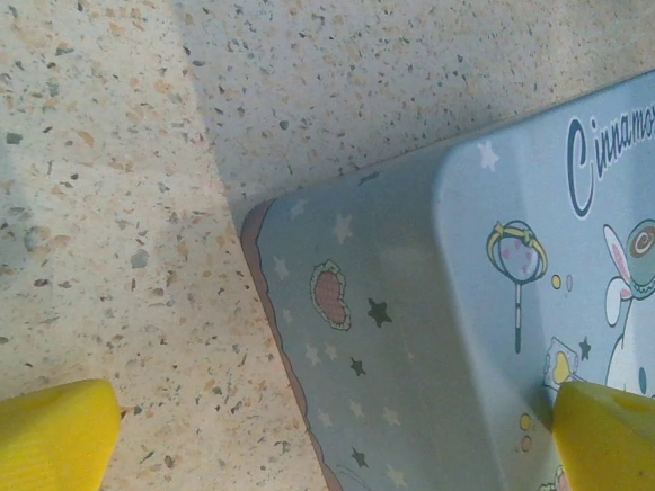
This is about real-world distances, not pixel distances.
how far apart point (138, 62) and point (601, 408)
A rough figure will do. 13 centimeters
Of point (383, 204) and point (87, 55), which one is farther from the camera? Point (87, 55)
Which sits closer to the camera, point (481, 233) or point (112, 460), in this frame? Point (481, 233)
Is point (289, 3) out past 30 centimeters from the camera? No
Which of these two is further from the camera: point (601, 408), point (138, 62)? Point (138, 62)
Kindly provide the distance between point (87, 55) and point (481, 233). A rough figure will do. 10 centimeters
